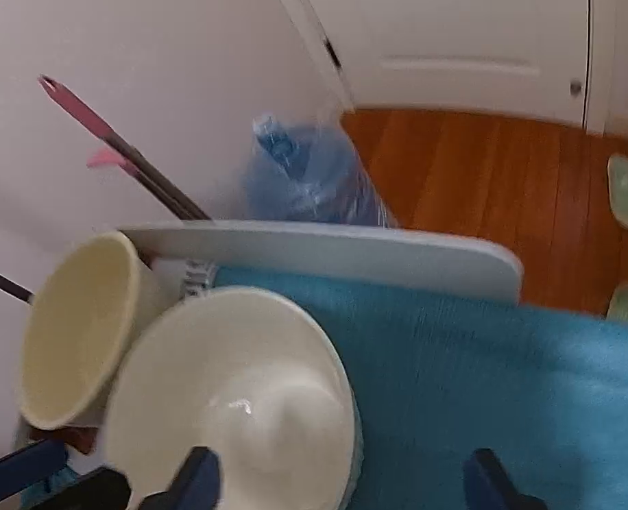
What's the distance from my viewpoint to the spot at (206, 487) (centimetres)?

9.2

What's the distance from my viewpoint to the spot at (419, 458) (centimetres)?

15.6

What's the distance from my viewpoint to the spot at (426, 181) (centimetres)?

116.1

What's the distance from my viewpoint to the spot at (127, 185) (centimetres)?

77.0

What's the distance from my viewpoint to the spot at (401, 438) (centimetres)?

16.3

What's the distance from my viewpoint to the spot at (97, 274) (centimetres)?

24.1

